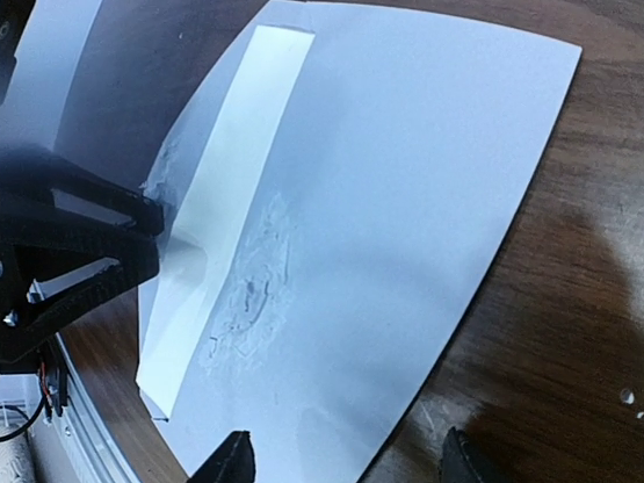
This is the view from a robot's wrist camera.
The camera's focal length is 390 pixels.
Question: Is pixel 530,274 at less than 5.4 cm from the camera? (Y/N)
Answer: N.

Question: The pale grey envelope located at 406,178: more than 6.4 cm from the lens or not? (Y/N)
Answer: Y.

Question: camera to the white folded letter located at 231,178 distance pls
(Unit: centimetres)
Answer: Around 15.6 cm.

